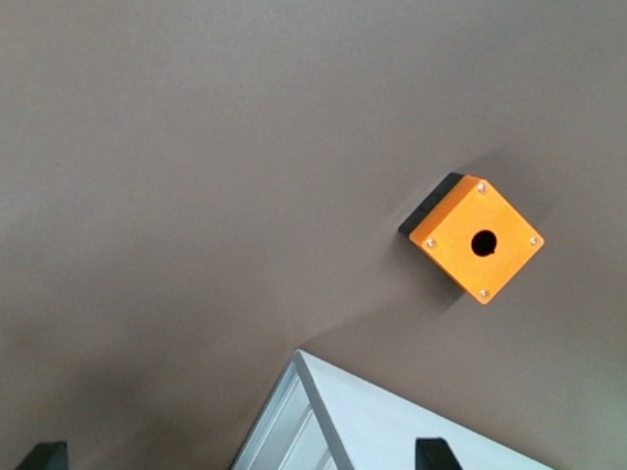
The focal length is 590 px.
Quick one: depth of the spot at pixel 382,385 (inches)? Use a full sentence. The spot at pixel 382,385 is at a depth of 21.8 in.
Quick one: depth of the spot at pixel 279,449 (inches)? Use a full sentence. The spot at pixel 279,449 is at a depth of 18.5 in.
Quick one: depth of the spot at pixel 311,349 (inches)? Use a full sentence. The spot at pixel 311,349 is at a depth of 21.1 in.
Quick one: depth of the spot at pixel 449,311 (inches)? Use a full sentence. The spot at pixel 449,311 is at a depth of 21.6 in.
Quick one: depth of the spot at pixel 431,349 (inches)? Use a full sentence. The spot at pixel 431,349 is at a depth of 21.8 in.
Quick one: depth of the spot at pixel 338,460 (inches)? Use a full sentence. The spot at pixel 338,460 is at a depth of 14.0 in.
